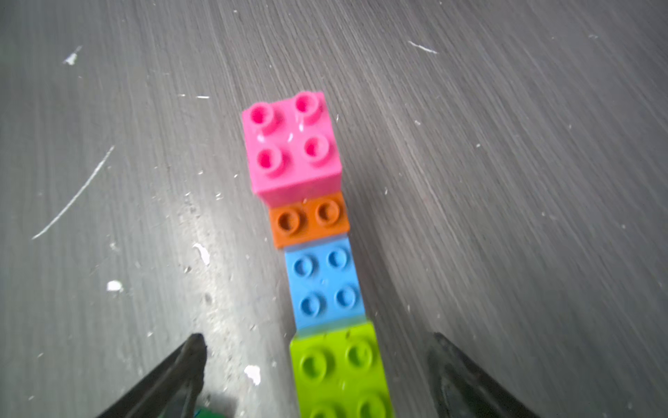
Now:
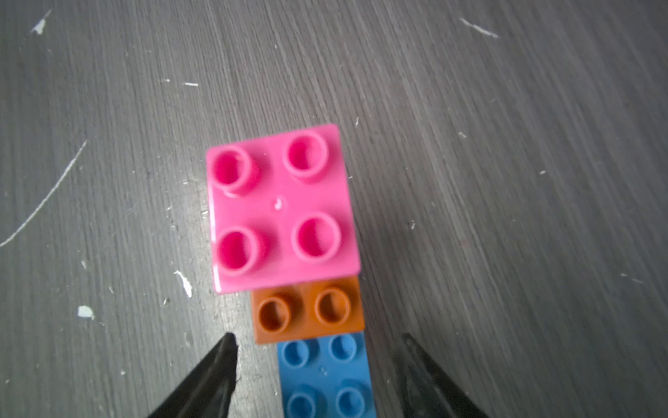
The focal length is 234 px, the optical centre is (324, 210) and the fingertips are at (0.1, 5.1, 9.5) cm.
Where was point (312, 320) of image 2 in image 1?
[313, 225]
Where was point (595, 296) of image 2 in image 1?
[525, 231]
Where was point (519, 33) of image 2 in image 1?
[451, 50]
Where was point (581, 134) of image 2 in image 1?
[502, 116]
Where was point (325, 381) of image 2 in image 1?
[325, 288]
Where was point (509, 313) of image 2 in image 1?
[464, 249]
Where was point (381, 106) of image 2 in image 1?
[355, 105]
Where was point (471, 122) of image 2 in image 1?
[423, 113]
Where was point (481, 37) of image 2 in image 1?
[425, 53]
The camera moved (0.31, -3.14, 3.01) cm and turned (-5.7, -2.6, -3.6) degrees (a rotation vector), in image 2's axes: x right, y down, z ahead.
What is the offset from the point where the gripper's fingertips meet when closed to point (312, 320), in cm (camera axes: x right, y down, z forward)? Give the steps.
Same point in image 1: (313, 225)
Lens distortion: small
Without the rotation = (313, 225) rotated by (5.7, 2.6, 3.6) degrees = (323, 201)
Disparity in y = 201 - 320 = -119 px
Pixels from centre = 201 - 210 = -9 px
Depth = (focal length * move down - pixels from centre * move ahead) / disparity = (234 * (-3.14) - (-9) * 3.01) / (-119) = (-734.76 - (-27.09)) / (-119) = -707.67 / (-119) = 5.9 cm
Right of the camera ≈ -0.3 cm
Down from the camera ≈ 2.6 cm
From the fingertips = (right, down, depth) - fingertips = (-0.3, 2.6, 5.9) - (0.1, 5.1, 9.5) = (-0.4, -2.5, -3.6) cm
Between the fingers? no
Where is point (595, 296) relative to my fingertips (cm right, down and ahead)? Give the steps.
Same point in image 1: (525, 231)
Lens distortion: small
Without the rotation = (525, 231) rotated by (5.7, 2.6, 3.6) degrees = (542, 221)
Disparity in y = 221 - 296 = -75 px
Pixels from centre = 221 - 210 = 11 px
Depth = (focal length * move down - pixels from centre * move ahead) / disparity = (234 * (-3.14) - 11 * 3.01) / (-75) = (-734.76 - 33.11) / (-75) = -767.87 / (-75) = 10.2 cm
Right of the camera ≈ 11.8 cm
Down from the camera ≈ 3.5 cm
From the fingertips = (right, down, depth) - fingertips = (11.8, 3.5, 10.2) - (0.1, 5.1, 9.5) = (11.7, -1.6, 0.7) cm
Between the fingers? no
